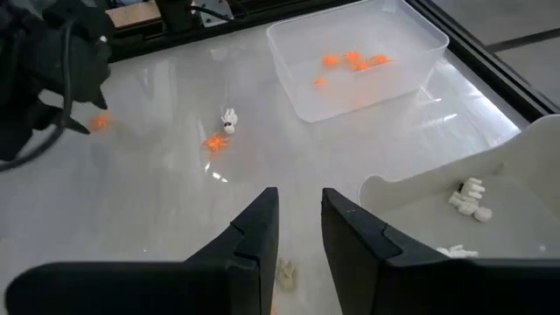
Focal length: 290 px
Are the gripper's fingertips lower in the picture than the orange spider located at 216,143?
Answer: yes
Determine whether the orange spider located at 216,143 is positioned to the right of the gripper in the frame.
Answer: no
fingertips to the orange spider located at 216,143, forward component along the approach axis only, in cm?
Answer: 22.9
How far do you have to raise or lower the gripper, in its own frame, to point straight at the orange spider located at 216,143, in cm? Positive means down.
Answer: 5.0
